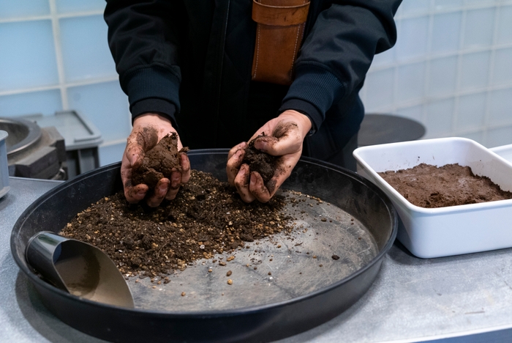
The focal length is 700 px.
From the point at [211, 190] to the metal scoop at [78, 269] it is 27.8 centimetres.
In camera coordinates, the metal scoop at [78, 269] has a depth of 90.3 centimetres.
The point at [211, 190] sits 111.1 centimetres from the camera.
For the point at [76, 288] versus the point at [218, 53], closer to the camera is the point at [76, 288].
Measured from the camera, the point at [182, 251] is 97.6 centimetres away.
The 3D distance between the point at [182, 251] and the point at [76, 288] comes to 15.7 centimetres.
